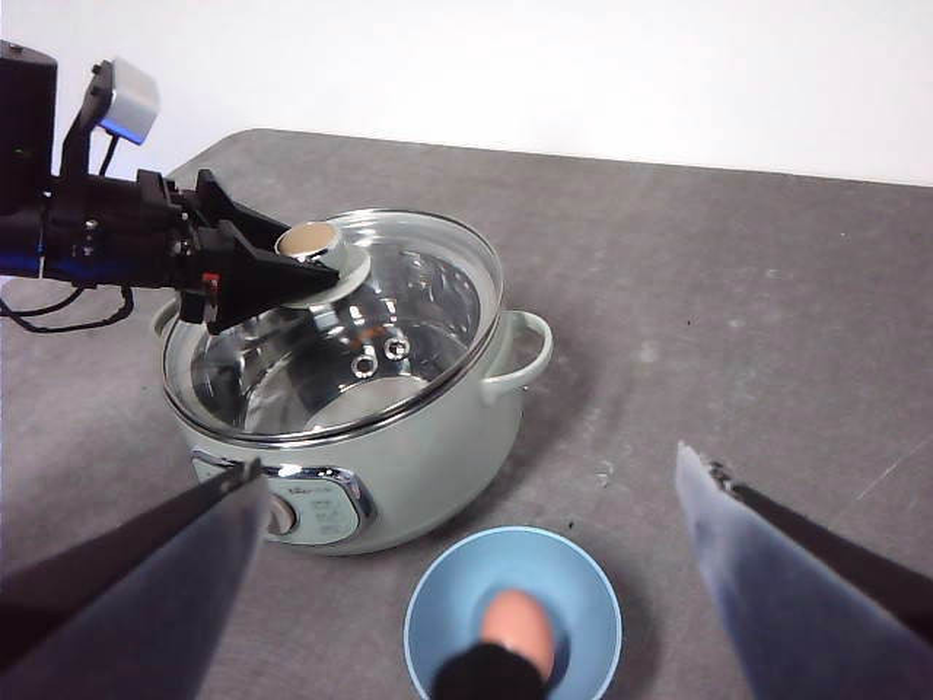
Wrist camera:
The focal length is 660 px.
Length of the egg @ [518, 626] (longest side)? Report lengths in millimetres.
It measures roughly 43 millimetres.
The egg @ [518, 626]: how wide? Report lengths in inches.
Approximately 1.2 inches.
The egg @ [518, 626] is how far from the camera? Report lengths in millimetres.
376 millimetres.
